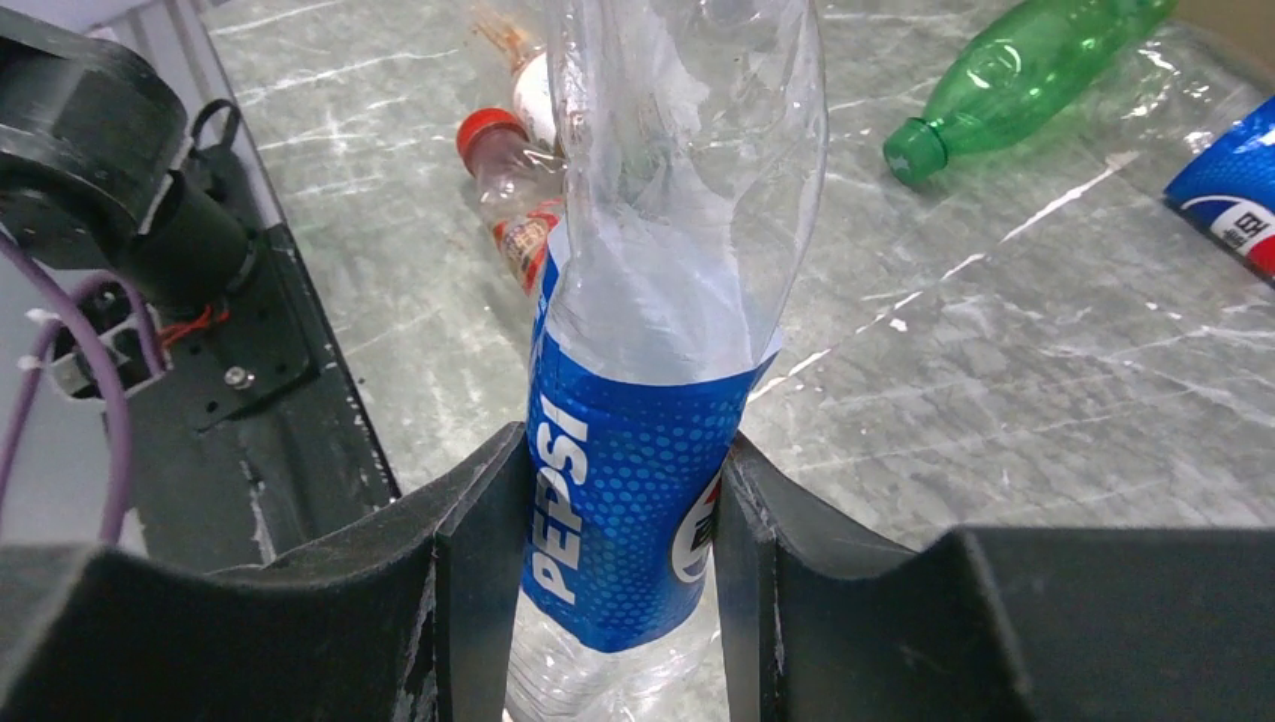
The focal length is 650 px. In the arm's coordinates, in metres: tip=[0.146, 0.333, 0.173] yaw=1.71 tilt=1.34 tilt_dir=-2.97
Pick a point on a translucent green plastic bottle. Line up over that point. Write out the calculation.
Translucent green plastic bottle: pixel (1042, 51)
Spot straight below the gripper: (624, 440)
Error right in the image ≈ 0.189 m
Error up in the image ≈ 0.232 m
Image right, in the arm's axes = (cos(yaw), sin(yaw)) = (cos(1.71), sin(1.71)) = (-0.139, 0.990)
Image up, in the arm's axes = (-sin(yaw), cos(yaw)) = (-0.990, -0.139)
Move = error right * image right + error up * image up = 0.189 * (-0.139, 0.990) + 0.232 * (-0.990, -0.139) = (-0.256, 0.155) m
Goal = tip + move = (0.146, 0.333) + (-0.256, 0.155) = (-0.110, 0.488) m
Distance to move = sqrt((-0.256)^2 + 0.155^2) = 0.299 m
Lined up to begin with (within 0.02 m)? 0.299 >= 0.02, so no
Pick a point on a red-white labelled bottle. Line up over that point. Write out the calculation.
Red-white labelled bottle: pixel (516, 172)
Spot straight below the gripper: (624, 440)
Error right in the image ≈ -0.083 m
Error up in the image ≈ 0.194 m
Image right, in the arm's axes = (cos(yaw), sin(yaw)) = (cos(1.71), sin(1.71)) = (-0.139, 0.990)
Image up, in the arm's axes = (-sin(yaw), cos(yaw)) = (-0.990, -0.139)
Move = error right * image right + error up * image up = -0.083 * (-0.139, 0.990) + 0.194 * (-0.990, -0.139) = (-0.181, -0.109) m
Goal = tip + move = (0.146, 0.333) + (-0.181, -0.109) = (-0.035, 0.224) m
Distance to move = sqrt((-0.181)^2 + (-0.109)^2) = 0.211 m
Lined up to begin with (within 0.02 m)? 0.211 >= 0.02, so no
